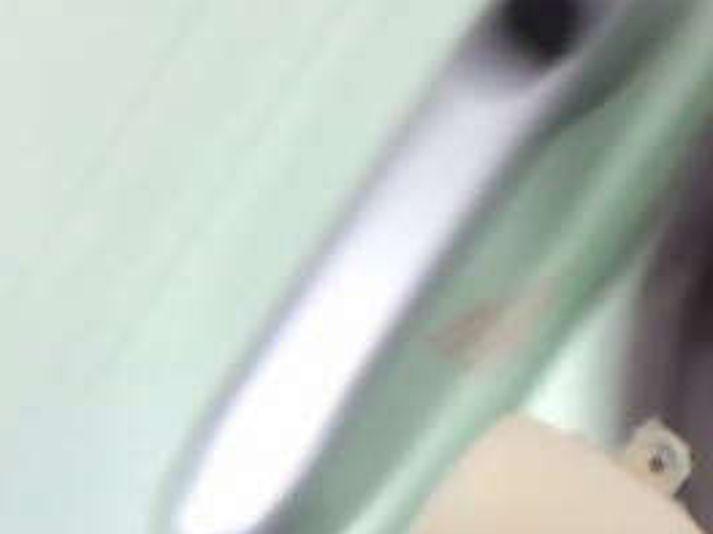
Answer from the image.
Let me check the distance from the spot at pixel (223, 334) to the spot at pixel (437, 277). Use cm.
Approx. 5.7 centimetres.
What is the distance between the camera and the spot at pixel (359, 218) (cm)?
Approx. 21.2 centimetres.
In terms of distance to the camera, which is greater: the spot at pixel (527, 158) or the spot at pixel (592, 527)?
The spot at pixel (527, 158).
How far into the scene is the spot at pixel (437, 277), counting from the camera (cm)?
Approx. 21.4 centimetres.
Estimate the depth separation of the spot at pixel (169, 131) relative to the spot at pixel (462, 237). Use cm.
Approx. 4.8 centimetres.
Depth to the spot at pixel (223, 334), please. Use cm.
Approx. 25.2 centimetres.
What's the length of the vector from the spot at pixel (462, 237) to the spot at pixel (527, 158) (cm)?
Approx. 1.7 centimetres.
